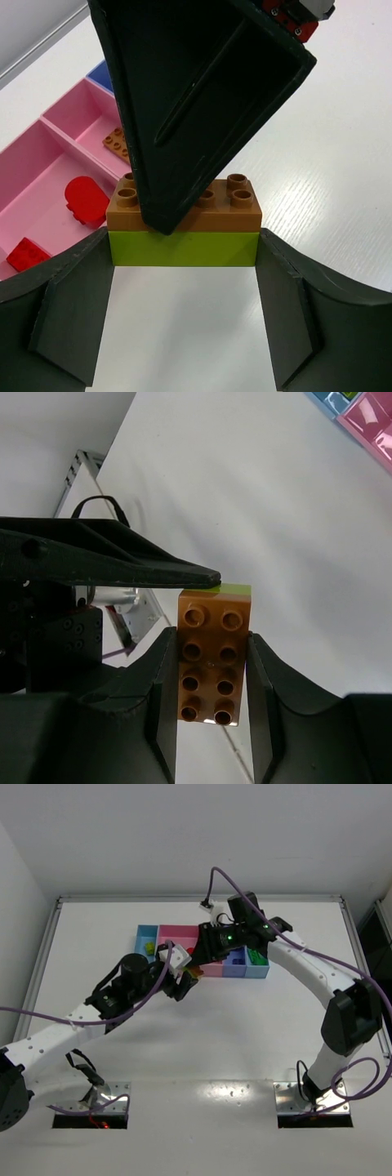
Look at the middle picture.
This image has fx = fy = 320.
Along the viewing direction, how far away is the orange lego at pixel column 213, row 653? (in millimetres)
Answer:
143 mm
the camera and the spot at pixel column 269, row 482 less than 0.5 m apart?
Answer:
yes
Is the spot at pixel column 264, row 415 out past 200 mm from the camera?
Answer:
yes
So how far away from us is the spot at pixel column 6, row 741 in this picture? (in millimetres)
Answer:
32 mm
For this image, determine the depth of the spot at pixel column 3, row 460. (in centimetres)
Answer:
67.7 cm
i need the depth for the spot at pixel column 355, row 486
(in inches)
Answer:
12.2 in
